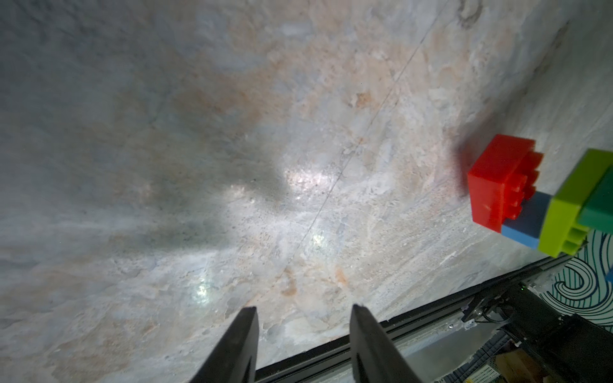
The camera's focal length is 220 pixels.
- How much should the hand move in the plane perpendicular to the gripper's axis to point right at the tiny light-blue brick at 522,229, in inches?
- right: 5.9 inches / up: 0.1 inches
- For the hand to aim right at the lime-green lego brick at 556,225, up or down according to its camera?
- up
- how far in front of the tool tip is the lime-green lego brick at 556,225, along the approach
[inches]
- 1.8 inches
- Looking down the gripper's axis, how far ahead of the tips is the tiny light-blue brick at 522,229, in inches?
- 2.3 inches
- Where's the lime-green lego brick at 556,225 relative to the claw, left or right?
- right
